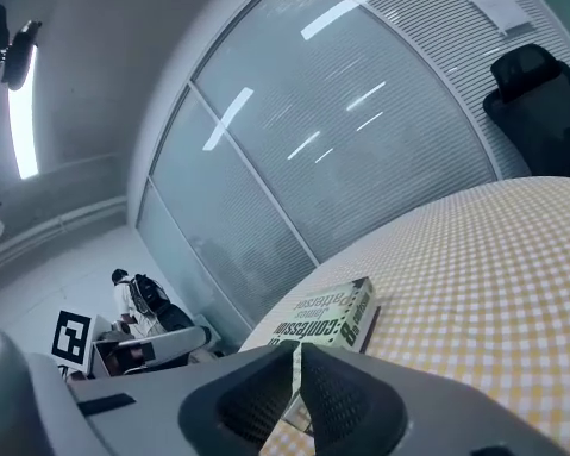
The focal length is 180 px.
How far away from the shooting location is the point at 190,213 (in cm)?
155.0

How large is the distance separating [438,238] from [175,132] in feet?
6.100

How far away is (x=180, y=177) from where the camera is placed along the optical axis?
148.8cm

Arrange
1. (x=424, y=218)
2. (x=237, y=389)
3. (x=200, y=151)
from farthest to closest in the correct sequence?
1. (x=200, y=151)
2. (x=424, y=218)
3. (x=237, y=389)

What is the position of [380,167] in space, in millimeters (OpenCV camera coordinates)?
(449, -303, 798)

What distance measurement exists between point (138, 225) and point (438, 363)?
3.077 metres

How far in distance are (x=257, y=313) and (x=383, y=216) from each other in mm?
1331

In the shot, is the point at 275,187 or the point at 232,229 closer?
the point at 275,187

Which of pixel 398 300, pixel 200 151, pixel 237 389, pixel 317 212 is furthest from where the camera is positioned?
pixel 200 151

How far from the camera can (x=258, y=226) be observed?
1.233 metres

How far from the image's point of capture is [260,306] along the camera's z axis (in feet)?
4.869

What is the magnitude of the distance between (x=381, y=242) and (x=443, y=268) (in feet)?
1.127

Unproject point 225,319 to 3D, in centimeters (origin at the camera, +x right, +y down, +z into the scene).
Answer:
(-69.6, 102.6, 184.3)

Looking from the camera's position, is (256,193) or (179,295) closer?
(256,193)

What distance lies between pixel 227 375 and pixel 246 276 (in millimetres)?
1455

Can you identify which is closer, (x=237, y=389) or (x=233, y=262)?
(x=237, y=389)

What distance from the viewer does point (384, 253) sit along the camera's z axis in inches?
19.32

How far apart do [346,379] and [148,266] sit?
9.625 feet

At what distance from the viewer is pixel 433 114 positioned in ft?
2.017

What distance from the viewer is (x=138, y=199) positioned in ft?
6.486

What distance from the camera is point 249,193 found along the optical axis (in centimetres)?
119.2

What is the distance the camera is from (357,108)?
77.2cm

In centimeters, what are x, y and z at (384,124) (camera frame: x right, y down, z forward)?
(45.2, -49.8, 73.5)
